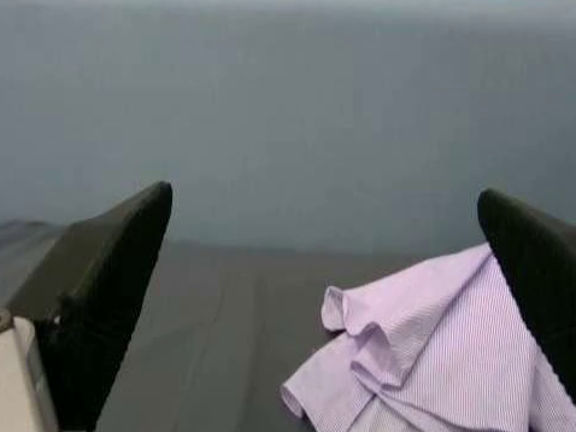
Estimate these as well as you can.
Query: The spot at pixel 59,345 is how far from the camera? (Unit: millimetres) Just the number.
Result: 74
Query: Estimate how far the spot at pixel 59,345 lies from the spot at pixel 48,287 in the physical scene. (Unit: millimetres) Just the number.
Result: 12
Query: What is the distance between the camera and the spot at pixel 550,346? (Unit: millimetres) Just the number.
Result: 96
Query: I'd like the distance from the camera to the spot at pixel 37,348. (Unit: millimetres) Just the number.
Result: 74
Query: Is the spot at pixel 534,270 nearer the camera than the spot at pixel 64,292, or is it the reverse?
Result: spot at pixel 64,292
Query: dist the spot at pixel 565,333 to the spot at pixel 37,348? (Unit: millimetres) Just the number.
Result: 113
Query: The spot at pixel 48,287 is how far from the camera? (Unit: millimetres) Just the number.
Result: 81
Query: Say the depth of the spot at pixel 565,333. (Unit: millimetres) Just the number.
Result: 90
